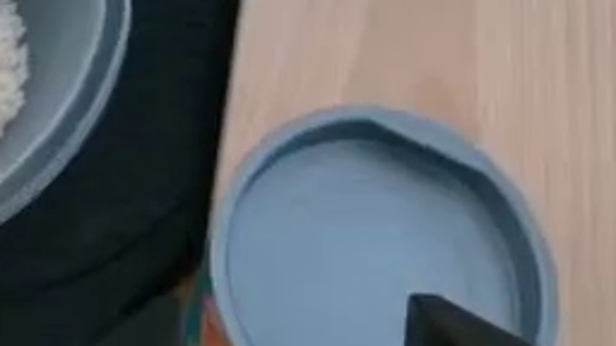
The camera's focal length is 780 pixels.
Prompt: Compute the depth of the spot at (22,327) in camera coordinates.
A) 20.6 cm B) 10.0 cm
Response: A

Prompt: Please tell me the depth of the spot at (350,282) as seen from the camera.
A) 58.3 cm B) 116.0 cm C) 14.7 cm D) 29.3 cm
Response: C

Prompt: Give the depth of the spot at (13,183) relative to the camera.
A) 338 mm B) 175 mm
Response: B

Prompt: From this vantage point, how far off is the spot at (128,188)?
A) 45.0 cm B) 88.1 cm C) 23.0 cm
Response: C

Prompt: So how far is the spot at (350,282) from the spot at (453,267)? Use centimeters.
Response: 2.2 cm

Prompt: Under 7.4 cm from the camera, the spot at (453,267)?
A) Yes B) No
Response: B

